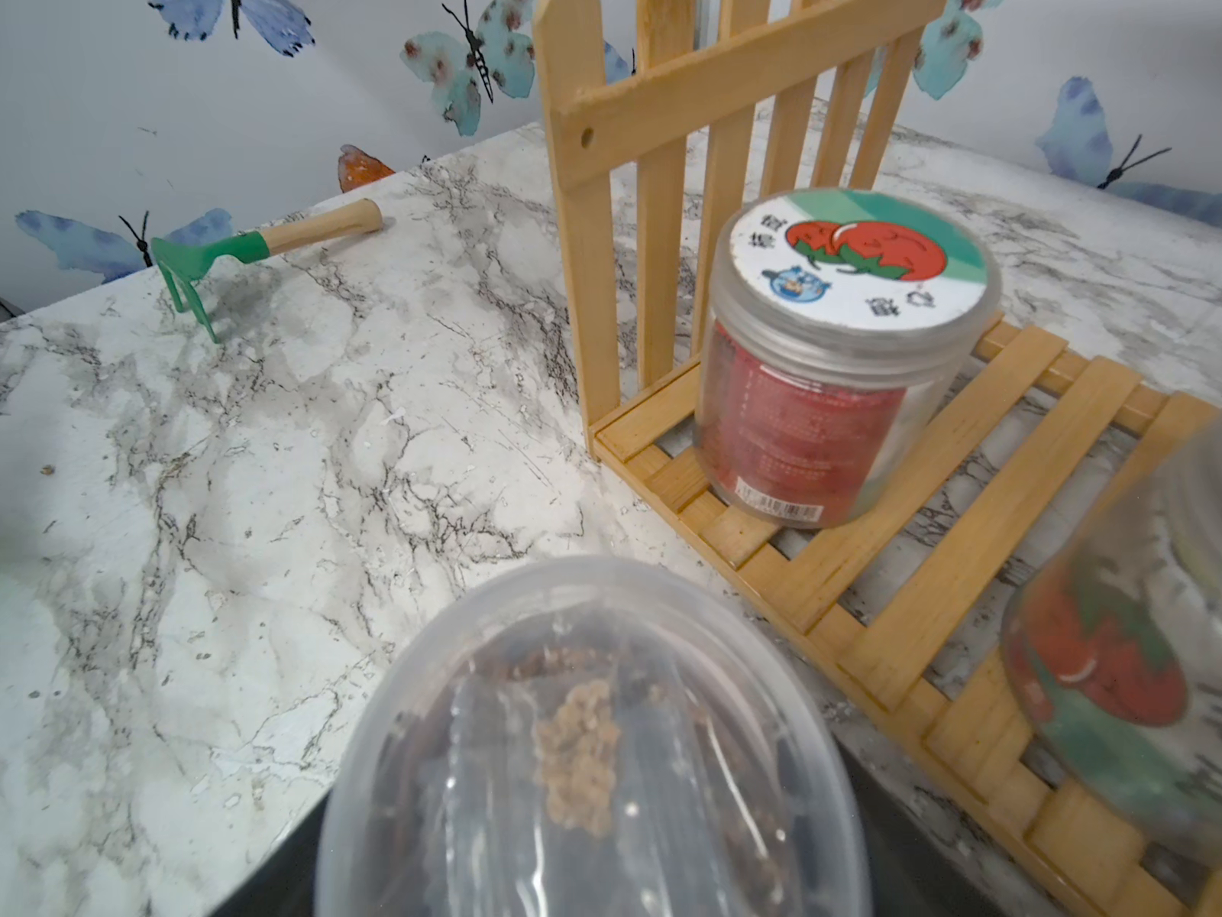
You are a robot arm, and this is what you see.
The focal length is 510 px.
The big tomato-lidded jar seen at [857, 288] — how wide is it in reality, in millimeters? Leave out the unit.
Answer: 78
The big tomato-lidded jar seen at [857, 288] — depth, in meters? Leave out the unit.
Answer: 0.149
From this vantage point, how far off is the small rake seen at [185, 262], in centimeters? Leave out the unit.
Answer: 32.3
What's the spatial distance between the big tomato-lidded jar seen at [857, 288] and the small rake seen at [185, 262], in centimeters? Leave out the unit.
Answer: 38.1
